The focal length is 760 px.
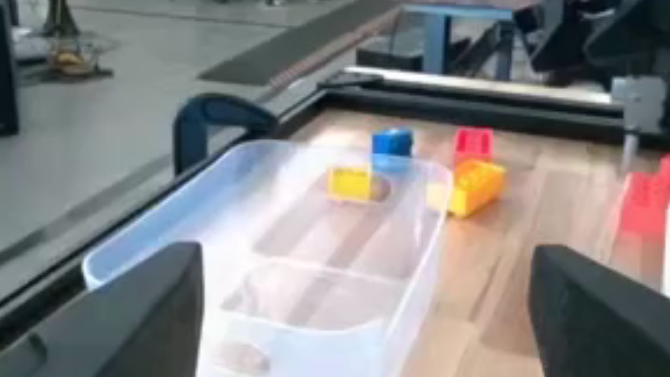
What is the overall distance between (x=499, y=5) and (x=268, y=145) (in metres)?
1.418

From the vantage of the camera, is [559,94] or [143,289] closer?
[143,289]

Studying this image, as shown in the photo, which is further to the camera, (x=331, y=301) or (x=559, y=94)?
(x=559, y=94)

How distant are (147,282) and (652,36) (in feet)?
1.884

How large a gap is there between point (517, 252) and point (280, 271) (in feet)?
0.535

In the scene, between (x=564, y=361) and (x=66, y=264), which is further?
(x=66, y=264)

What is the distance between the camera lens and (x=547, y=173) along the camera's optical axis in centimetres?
65.2

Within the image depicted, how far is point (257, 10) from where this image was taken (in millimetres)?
4855

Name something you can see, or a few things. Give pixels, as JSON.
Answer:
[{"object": "clear plastic tub", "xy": [271, 306]}]

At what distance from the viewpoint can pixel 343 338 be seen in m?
0.291

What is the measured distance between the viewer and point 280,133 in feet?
2.345

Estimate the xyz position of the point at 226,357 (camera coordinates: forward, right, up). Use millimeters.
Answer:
(309, -44, -68)

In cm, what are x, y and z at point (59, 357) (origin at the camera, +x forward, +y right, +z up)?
(6.9, -2.5, -1.5)

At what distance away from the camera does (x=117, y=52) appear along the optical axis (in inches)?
165.63

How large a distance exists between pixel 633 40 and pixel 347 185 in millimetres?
267

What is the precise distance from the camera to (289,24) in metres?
4.550

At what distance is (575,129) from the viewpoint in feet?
2.452

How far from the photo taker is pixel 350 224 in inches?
20.51
